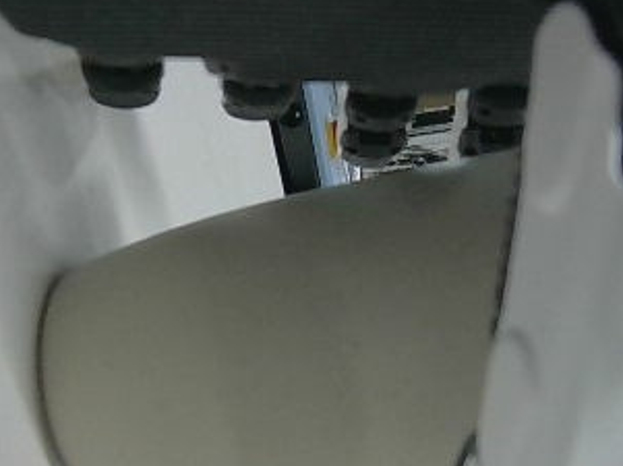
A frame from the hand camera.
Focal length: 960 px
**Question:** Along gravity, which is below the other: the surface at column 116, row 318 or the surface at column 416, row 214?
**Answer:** The surface at column 116, row 318 is lower.

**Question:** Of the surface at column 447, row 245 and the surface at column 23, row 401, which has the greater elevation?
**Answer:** The surface at column 447, row 245 is higher.

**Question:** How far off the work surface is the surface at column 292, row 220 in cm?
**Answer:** Its height is 5.7 centimeters.

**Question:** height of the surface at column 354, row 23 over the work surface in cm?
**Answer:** It's 8.0 centimeters up.

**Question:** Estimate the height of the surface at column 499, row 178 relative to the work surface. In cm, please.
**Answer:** It's 9.7 centimeters up.

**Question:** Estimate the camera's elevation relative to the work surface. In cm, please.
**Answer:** It's 8.6 centimeters up.

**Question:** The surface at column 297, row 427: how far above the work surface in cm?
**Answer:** Its height is 5.5 centimeters.

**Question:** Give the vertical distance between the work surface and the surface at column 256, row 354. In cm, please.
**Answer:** Its height is 4.9 centimeters.

